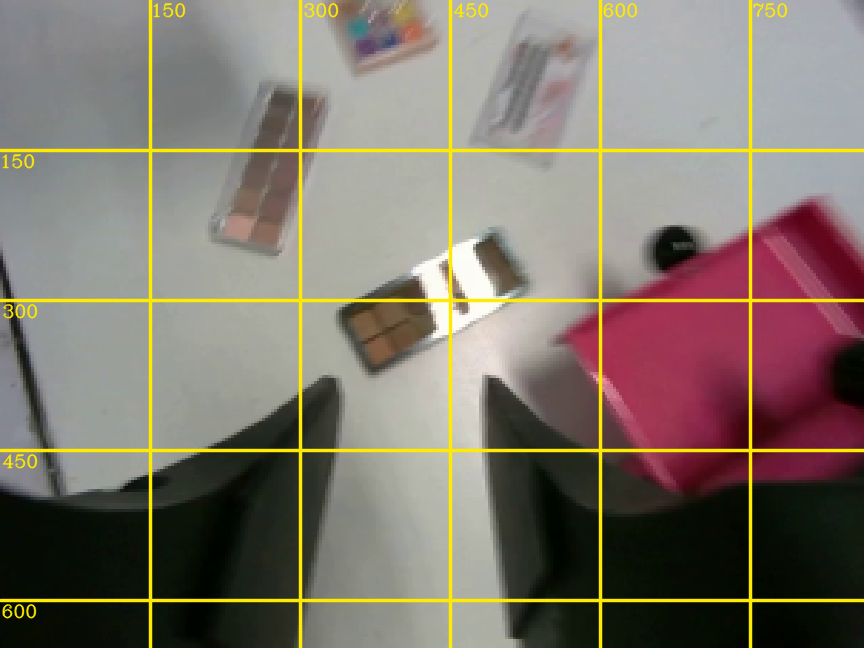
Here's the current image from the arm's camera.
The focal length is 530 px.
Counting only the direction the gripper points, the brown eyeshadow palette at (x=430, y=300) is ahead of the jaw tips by 17 cm.
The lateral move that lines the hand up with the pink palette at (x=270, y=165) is 12 cm to the left.
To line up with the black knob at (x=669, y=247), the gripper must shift right.
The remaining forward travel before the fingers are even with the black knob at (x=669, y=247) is 14 cm.
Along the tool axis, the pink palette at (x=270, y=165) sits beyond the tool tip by 26 cm.
